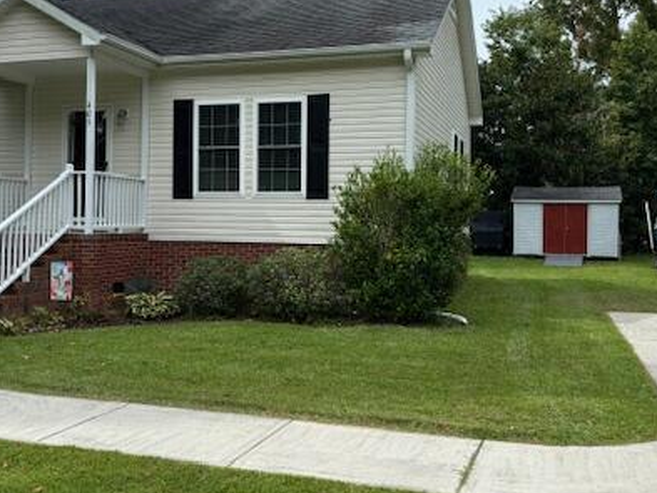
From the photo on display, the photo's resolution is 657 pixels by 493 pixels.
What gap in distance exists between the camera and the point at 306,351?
7991mm

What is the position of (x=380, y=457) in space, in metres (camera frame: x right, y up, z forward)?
(0.31, -1.27, 4.75)

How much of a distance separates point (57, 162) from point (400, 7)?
256 inches

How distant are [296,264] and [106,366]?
3.77 metres

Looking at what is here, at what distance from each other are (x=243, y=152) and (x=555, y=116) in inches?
593

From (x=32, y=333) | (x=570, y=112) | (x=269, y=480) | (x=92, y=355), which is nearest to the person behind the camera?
(x=269, y=480)

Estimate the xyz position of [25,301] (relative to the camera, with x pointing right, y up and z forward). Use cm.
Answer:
(-406, -74, 1019)

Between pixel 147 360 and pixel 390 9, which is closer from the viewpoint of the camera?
pixel 147 360

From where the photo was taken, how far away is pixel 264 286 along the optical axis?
10.3m

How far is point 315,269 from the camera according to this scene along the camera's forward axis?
1032 centimetres

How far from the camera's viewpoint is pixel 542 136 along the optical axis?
24.4 metres

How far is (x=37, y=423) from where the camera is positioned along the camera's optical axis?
5.36 m

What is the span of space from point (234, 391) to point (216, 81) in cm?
727

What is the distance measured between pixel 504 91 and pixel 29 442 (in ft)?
73.7

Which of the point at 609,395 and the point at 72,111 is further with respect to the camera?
the point at 72,111

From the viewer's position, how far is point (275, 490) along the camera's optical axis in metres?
4.10

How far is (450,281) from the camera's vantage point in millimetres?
10126

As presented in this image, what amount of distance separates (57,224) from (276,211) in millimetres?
3314

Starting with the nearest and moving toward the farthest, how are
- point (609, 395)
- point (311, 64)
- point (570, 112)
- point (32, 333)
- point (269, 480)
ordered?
point (269, 480) < point (609, 395) < point (32, 333) < point (311, 64) < point (570, 112)

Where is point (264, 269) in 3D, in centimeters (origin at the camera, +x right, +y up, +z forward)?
(-86, -31, 1038)

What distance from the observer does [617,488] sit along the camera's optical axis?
4.33 m

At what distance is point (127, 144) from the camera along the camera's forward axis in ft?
42.1

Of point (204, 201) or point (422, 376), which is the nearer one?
point (422, 376)
